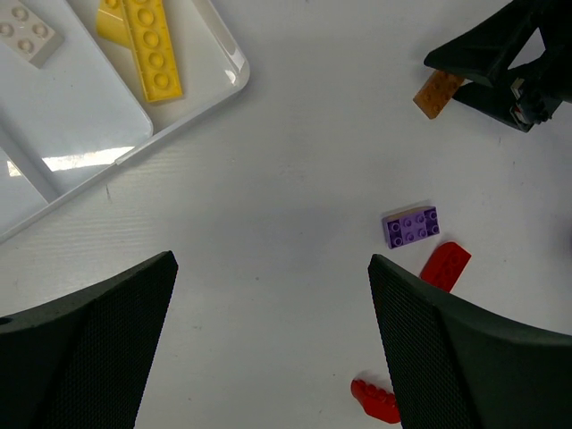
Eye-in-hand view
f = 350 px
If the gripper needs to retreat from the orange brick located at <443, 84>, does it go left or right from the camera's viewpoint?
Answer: left
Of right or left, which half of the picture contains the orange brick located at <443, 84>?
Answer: right
